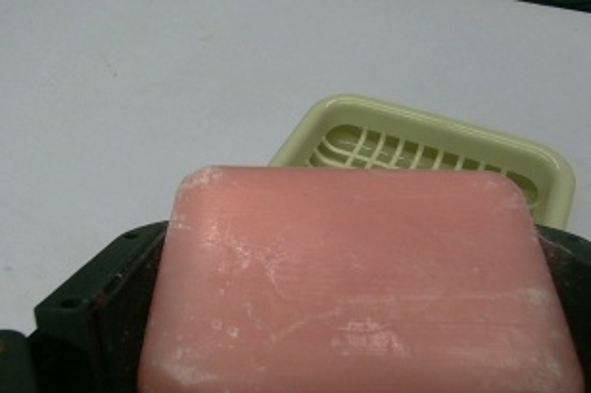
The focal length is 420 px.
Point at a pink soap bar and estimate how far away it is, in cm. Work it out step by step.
Position in the image: (357, 311)
Endpoints: (155, 298), (558, 301)
Size in pixels = √((558 − 155)² + (301 − 298)²) = 403 px
True size ≈ 7.1 cm
Distance from the camera = focal length × true size / size in pixels = 420 × 7.1 / 403 = 7.4 cm
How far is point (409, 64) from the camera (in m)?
0.270
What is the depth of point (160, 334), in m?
0.069
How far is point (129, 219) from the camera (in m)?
0.218
